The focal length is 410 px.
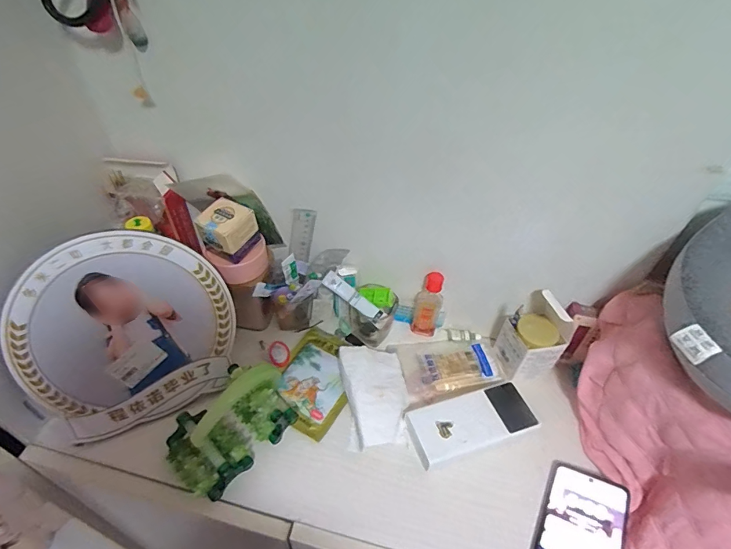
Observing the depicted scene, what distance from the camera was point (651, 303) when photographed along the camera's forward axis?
1.630 ft

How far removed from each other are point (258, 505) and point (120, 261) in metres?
0.317

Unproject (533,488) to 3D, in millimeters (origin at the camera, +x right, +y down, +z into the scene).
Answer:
(192, 249, 490)

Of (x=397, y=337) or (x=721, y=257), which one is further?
(x=397, y=337)

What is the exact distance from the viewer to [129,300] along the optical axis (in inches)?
18.12

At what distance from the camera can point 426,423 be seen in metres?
0.515

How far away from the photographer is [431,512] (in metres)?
0.472

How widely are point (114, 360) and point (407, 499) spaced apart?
0.381 m

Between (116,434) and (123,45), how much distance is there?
1.511ft

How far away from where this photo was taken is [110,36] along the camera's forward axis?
0.426 metres

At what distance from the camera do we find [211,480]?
1.481ft

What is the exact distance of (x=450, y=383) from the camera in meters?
0.573

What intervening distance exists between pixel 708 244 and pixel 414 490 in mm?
401

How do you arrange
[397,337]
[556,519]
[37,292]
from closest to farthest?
[37,292] < [556,519] < [397,337]

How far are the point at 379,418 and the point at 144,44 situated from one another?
50.0 centimetres

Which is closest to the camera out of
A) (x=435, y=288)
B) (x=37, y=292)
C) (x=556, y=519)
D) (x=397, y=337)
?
(x=37, y=292)

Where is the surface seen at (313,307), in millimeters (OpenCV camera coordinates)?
(-81, 50, 621)

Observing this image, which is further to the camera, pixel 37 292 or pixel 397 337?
pixel 397 337

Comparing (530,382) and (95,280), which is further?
(530,382)

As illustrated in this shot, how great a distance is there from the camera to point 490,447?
1.686 ft

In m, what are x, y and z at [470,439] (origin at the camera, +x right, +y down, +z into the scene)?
(0.124, 0.198, 0.503)

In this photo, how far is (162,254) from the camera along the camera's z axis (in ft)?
1.529

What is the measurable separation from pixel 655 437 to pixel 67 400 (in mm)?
676
